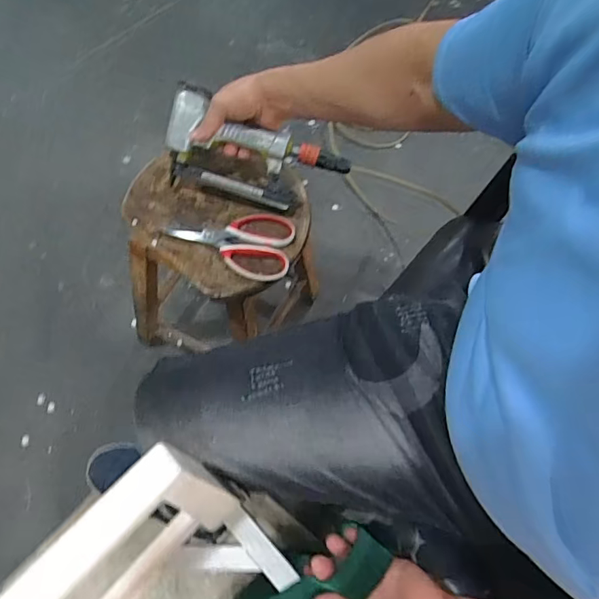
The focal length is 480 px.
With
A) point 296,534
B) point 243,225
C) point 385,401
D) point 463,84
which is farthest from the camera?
point 296,534

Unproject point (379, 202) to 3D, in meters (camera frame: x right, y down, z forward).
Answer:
(0.190, -0.234, 1.143)

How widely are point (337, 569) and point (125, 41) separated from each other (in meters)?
1.37

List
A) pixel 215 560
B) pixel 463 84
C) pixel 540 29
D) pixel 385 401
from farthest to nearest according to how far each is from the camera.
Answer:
pixel 215 560
pixel 385 401
pixel 463 84
pixel 540 29

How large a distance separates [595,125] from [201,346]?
0.83m

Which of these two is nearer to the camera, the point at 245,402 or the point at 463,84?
the point at 463,84

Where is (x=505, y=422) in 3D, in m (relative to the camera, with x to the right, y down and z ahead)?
(0.147, 0.087, 0.356)

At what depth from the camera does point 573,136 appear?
247mm

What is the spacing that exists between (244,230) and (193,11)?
3.095 ft

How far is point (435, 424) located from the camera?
0.47 meters

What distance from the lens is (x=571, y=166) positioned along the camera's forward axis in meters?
0.25

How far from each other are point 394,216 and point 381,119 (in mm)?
669

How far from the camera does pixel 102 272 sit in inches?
43.42

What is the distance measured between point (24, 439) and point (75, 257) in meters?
0.40

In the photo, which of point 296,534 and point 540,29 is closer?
point 540,29

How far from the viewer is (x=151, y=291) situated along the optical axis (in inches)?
30.27

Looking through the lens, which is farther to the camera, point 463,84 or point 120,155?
point 120,155

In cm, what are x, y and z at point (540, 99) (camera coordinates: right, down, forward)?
(13.3, -11.1, 26.5)

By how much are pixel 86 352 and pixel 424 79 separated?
2.957 ft

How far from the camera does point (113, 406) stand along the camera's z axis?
37.63 inches

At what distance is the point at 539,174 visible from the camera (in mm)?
266

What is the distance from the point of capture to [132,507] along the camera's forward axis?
0.38 metres

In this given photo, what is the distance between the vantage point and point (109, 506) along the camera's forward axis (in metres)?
0.37
